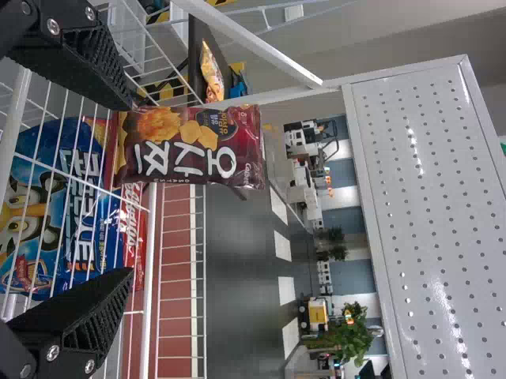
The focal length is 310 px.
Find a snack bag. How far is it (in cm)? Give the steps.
Position in the image: (169, 145)
Edge pixels: (118, 146), (259, 146)
Size in pixels = 259 - 118 = 141 px
Physical size ≈ 22.2 cm
Depth = focal length · physical size / size in pixels = 310 · 22.2 / 141 = 48.8 cm
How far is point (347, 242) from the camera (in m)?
8.470
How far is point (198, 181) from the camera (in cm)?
48.4
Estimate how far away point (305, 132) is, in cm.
778.6
